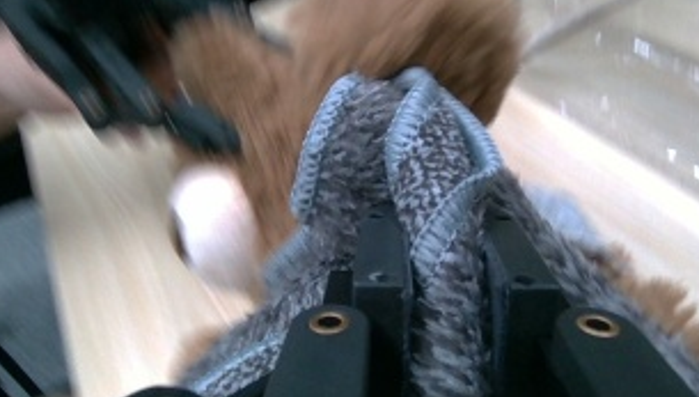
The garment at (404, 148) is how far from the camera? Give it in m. Approximately 0.105 m.
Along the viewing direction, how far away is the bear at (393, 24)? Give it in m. It's 0.163 m away.
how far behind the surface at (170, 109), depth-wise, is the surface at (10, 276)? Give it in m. I'd say 1.198 m.
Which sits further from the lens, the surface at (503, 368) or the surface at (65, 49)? The surface at (65, 49) is the farther one.
